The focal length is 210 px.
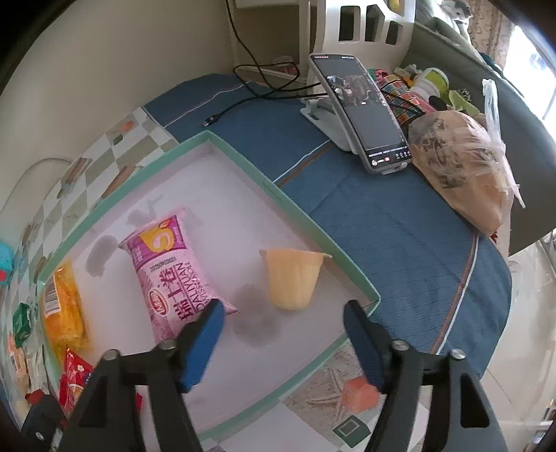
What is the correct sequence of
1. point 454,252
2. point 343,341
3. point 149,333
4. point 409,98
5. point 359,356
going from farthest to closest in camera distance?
point 409,98, point 454,252, point 149,333, point 343,341, point 359,356

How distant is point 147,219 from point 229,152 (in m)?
0.108

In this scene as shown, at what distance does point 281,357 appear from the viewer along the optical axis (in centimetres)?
13.6

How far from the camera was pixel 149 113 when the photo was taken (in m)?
0.289

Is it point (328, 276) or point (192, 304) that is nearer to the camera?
point (192, 304)

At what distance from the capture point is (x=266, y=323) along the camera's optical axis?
0.147 metres

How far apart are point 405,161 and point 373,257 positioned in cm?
12.7

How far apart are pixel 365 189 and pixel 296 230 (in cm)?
9.1

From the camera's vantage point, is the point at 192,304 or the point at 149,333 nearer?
the point at 192,304

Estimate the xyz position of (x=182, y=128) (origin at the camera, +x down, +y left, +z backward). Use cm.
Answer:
(-16.9, 14.4, -25.2)

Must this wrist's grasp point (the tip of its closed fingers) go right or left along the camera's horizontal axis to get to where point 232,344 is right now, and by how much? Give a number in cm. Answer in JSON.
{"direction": "left", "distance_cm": 3.6}

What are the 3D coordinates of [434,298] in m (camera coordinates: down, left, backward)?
(0.048, -0.137, -0.151)

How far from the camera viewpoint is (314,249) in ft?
0.543

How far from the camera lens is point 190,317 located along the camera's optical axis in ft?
0.387

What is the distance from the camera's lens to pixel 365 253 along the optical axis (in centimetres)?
17.1

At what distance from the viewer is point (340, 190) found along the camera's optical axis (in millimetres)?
199

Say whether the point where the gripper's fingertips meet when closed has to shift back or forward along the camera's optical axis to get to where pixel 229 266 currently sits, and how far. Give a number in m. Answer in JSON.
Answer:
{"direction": "forward", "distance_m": 0.036}

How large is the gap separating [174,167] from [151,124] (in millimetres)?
167

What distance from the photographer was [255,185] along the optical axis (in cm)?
18.5

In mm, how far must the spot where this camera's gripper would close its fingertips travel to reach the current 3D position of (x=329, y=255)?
49

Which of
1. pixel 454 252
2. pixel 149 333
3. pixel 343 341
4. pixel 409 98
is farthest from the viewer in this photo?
pixel 409 98

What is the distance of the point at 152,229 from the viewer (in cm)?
14.0

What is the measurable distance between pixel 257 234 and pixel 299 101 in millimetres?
241

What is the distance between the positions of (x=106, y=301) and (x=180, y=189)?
0.457ft

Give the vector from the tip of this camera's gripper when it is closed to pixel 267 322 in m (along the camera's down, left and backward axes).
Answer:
(0.019, 0.011, -0.018)

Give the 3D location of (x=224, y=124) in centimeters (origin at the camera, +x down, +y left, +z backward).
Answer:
(-16.4, 7.8, -25.1)

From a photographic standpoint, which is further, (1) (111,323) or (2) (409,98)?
(2) (409,98)
